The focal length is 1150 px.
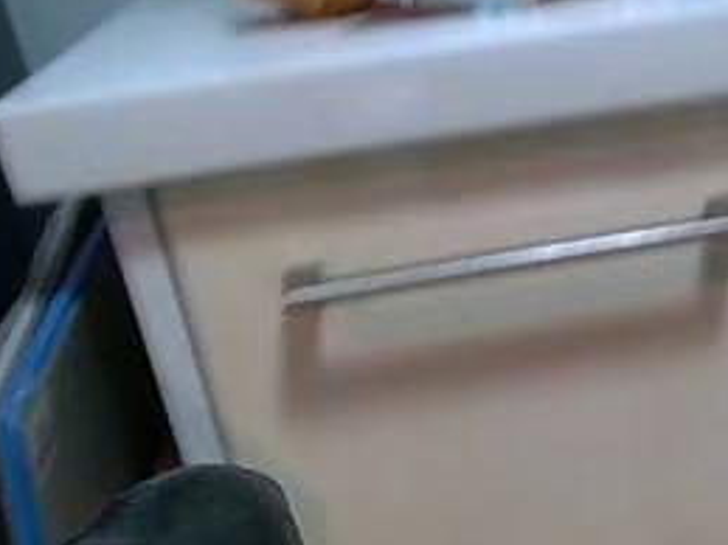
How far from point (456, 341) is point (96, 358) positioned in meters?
0.147

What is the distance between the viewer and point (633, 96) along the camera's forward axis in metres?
0.443

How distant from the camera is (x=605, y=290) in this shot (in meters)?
0.485

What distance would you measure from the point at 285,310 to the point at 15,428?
12.4 cm

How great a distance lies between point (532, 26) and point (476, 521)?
0.227 metres

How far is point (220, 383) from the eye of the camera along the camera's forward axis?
49.7cm

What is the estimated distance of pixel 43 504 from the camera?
0.406 metres

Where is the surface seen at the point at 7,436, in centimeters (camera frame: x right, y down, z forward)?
(-11.5, 5.5, 39.4)

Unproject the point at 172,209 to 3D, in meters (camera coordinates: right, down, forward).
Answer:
(-0.072, -0.023, 0.466)

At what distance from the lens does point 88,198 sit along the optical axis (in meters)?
0.497

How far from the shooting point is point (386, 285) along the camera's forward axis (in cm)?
46.8

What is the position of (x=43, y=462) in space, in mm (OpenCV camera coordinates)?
(-109, 67, 411)

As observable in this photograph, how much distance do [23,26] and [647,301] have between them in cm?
65.7

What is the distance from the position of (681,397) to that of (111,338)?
252 mm

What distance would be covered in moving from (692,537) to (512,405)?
0.124m

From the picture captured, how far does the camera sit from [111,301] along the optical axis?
0.516 m

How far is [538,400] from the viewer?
0.506 metres

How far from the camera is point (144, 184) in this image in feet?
1.500
